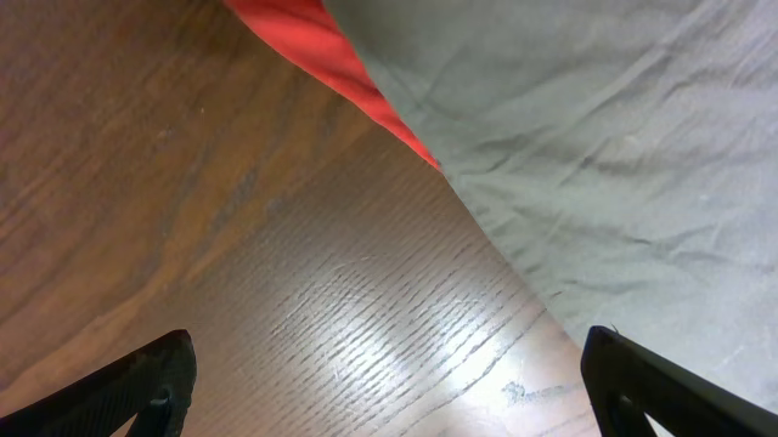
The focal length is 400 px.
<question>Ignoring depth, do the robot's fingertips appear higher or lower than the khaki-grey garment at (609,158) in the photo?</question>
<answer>lower</answer>
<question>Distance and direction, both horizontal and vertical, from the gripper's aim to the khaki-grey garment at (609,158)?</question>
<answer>right 11.5 cm and up 1.5 cm</answer>
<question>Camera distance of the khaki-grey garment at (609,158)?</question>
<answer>20.2 cm</answer>
